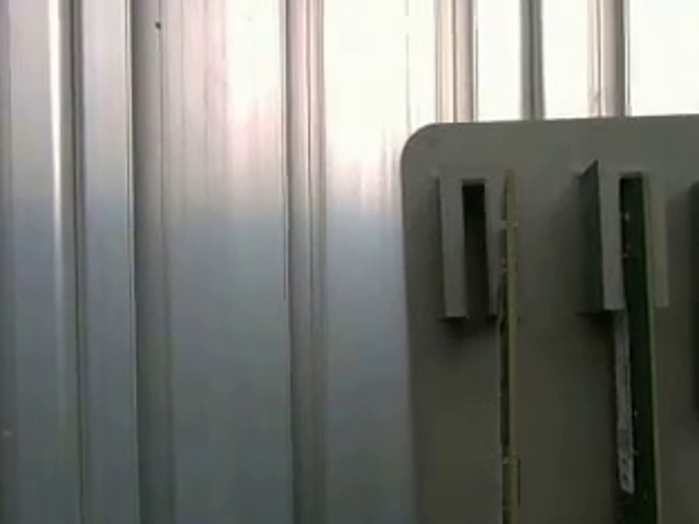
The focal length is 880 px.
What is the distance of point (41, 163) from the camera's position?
0.788 feet

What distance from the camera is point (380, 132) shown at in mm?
232

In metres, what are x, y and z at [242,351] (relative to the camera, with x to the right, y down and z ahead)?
(-0.027, 0.023, 0.231)

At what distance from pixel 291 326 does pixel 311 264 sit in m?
0.02

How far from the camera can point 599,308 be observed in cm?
19.7

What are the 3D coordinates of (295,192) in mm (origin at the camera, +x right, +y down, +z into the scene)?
(-13, -17, 235)

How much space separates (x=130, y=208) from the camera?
0.24 metres

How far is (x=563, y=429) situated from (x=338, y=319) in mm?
64

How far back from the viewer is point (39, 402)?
23.5 centimetres

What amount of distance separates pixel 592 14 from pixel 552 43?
1.3 cm

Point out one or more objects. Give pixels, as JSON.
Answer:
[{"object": "ram", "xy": [508, 382]}]

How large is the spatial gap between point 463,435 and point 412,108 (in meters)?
0.09

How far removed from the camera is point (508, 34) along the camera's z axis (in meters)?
0.23

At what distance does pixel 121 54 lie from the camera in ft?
0.79

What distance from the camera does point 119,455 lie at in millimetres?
231

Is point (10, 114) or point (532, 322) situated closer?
point (532, 322)
